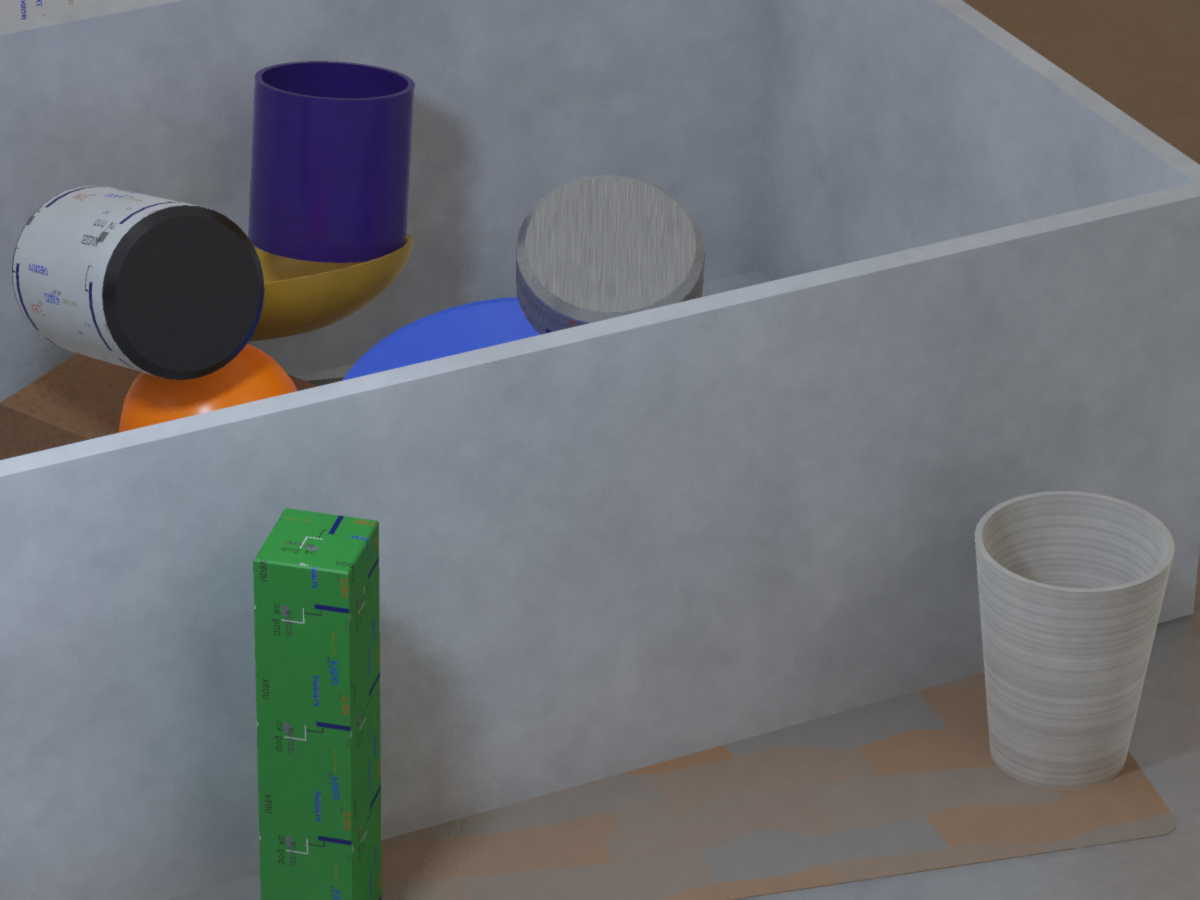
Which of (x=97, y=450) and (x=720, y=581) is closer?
(x=97, y=450)

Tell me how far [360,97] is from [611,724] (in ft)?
1.189

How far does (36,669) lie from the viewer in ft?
6.068

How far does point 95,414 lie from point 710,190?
43.3 centimetres

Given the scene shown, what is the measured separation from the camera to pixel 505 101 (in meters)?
2.315

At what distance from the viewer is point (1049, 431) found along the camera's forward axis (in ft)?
6.741

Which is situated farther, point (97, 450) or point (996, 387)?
point (996, 387)

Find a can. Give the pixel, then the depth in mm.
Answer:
(606,253), 2079 mm

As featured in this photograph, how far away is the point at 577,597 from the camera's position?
196.7cm

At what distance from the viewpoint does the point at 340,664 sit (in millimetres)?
1828

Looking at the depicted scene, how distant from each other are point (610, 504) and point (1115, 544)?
0.235 m

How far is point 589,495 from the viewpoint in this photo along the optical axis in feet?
6.382

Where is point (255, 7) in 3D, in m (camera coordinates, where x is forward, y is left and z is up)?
(2.220, 0.165, 0.212)

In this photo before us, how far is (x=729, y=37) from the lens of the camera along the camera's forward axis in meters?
2.363

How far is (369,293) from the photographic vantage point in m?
2.156

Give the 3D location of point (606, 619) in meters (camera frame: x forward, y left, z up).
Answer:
(1.981, -0.003, -0.073)

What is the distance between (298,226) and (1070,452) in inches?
14.72
